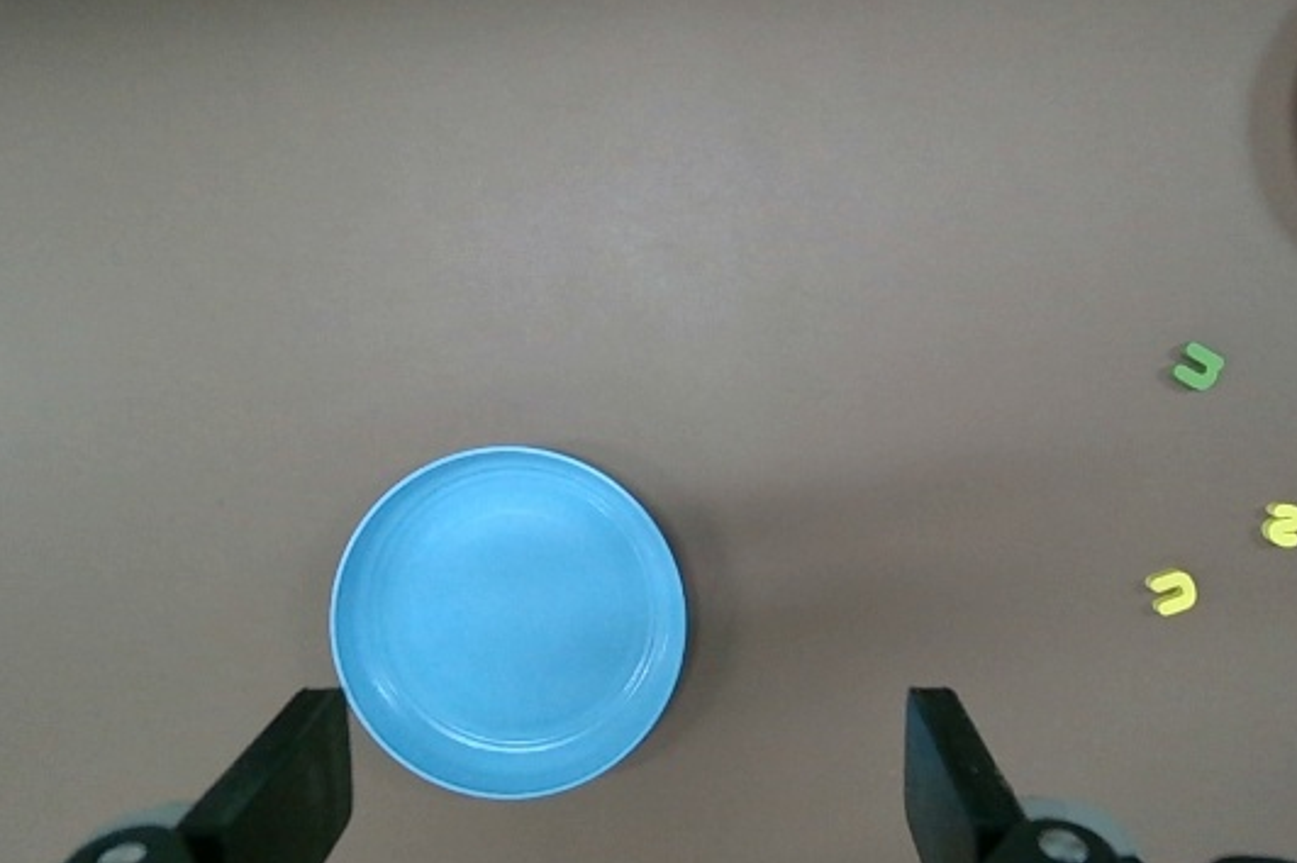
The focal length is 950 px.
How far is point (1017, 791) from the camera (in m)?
0.549
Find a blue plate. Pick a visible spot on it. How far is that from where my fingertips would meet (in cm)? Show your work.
Where the fingertips would meet: pixel (630, 709), depth ≈ 16.4 cm
Blue plate: pixel (505, 598), depth ≈ 54.2 cm
Ahead = object depth - fingertip depth = 54.2 - 16.4 = 37.8 cm
Right of the fingertips ≈ -9.6 cm
Down from the fingertips ≈ 7.9 cm
Straight-line distance = √(ahead² + right² + down²) = √(37.8² + (-9.6)² + 7.9²) = 39.8 cm
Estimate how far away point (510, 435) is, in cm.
54.8
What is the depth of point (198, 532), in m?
0.548
